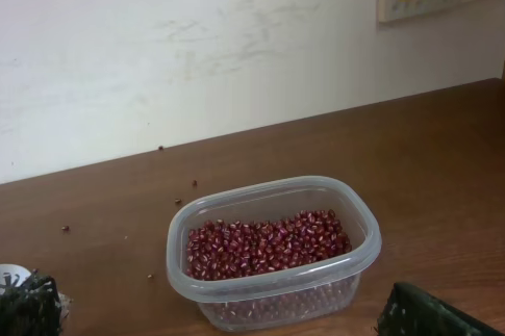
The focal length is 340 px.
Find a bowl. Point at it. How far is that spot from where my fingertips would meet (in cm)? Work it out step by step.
Where the fingertips would meet: pixel (225, 296), depth: about 9.5 cm
Bowl: pixel (293, 295), depth: about 24.0 cm
Forward = object depth - fingertip depth = 24.0 - 9.5 = 14.5 cm
Right of the fingertips: about 4.8 cm
Down from the fingertips: about 5.3 cm
Distance = sqrt(forward^2 + right^2 + down^2) = sqrt(14.5^2 + 4.8^2 + 5.3^2) = 16.2 cm
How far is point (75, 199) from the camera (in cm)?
52.5
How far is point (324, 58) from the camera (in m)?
0.584
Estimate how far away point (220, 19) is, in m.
0.538
